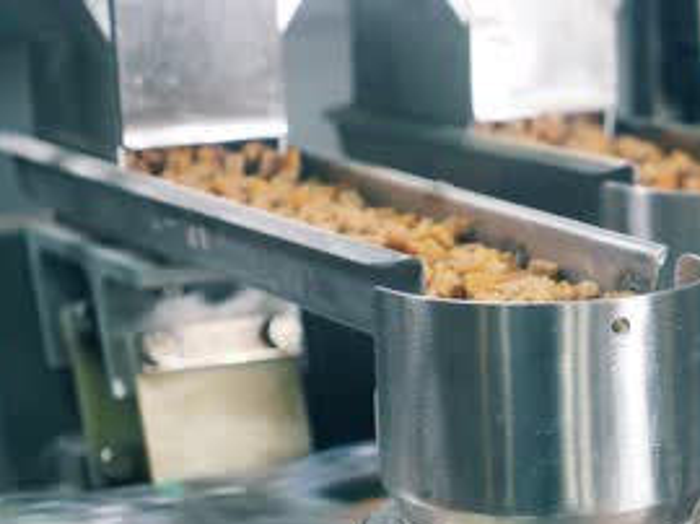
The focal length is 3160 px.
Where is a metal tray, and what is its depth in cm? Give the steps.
Position in the image: (296, 242)
Edge pixels: (22, 185), (659, 268)
Span in the image = √((659 − 22)² + (268 − 185)²) = 642 px
Actual span ≈ 28.8 cm
Distance from the camera = focal length × actual span ÷ span in the image = 3160 × 28.8 ÷ 642 = 141.8 cm
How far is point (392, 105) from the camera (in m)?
1.657
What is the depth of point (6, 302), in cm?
173.4
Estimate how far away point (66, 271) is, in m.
1.653
